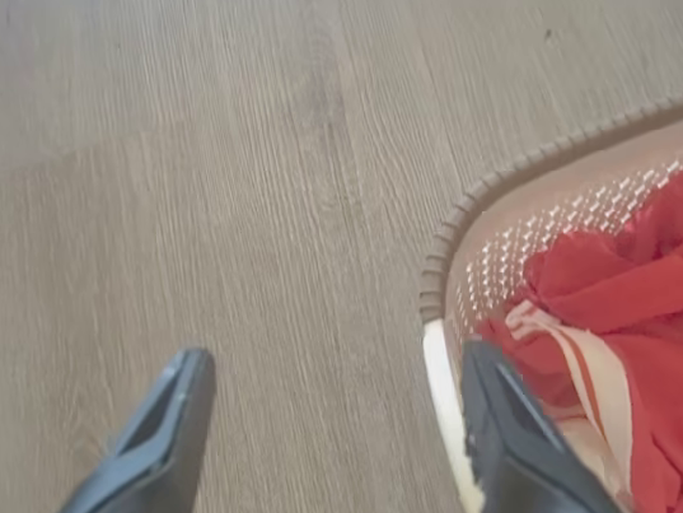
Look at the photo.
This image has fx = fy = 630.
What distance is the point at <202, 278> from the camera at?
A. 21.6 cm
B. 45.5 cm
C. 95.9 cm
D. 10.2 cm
B
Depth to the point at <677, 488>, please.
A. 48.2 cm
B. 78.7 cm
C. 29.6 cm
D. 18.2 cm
C
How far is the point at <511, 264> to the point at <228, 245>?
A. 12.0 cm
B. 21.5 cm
B
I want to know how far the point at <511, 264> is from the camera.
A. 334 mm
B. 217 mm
A
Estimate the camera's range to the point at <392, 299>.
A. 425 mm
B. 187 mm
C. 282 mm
A
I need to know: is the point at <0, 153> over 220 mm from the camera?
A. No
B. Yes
B
